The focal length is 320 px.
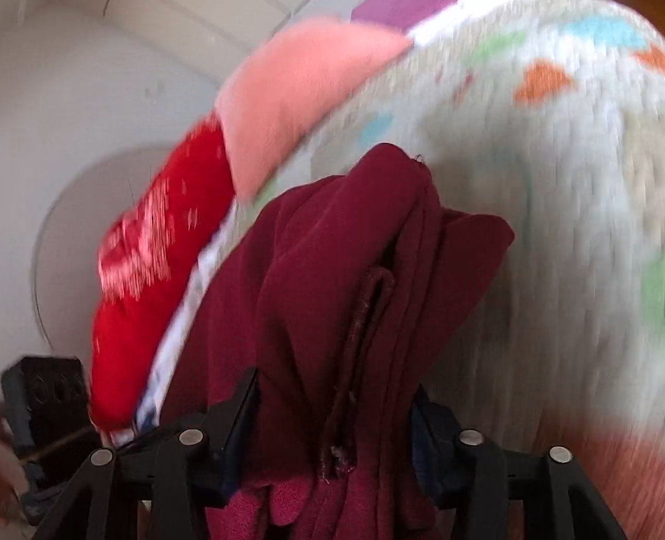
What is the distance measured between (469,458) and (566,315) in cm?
8.0

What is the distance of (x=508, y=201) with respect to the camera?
0.491ft

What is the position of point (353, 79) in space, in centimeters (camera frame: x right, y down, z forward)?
(3.6, -31.5, 45.5)

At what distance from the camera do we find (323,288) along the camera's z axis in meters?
0.090

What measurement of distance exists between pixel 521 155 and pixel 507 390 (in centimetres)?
13.0

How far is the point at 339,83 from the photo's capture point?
0.459 metres

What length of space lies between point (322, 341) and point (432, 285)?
0.038 m

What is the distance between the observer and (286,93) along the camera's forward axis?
47.6 cm

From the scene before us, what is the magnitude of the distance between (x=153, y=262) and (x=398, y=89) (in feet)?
1.886

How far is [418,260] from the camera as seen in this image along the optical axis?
0.307ft

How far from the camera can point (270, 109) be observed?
1.600 feet

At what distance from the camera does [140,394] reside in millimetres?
579

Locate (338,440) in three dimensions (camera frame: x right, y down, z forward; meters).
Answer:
(0.002, 0.050, 0.083)

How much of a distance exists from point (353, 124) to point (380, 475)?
1.277ft

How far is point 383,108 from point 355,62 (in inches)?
7.35

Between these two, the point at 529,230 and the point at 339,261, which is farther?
the point at 529,230

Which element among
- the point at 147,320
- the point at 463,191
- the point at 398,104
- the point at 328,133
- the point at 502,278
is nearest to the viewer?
the point at 502,278

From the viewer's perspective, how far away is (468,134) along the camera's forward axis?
19.9cm

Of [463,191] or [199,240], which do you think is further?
[199,240]

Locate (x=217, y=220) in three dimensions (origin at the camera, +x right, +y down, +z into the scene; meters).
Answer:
(-0.263, -0.117, 0.696)

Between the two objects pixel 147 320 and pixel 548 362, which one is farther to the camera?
pixel 147 320

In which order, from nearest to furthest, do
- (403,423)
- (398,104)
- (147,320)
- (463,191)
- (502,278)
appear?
(403,423)
(502,278)
(463,191)
(398,104)
(147,320)

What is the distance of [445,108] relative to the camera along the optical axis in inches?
9.28
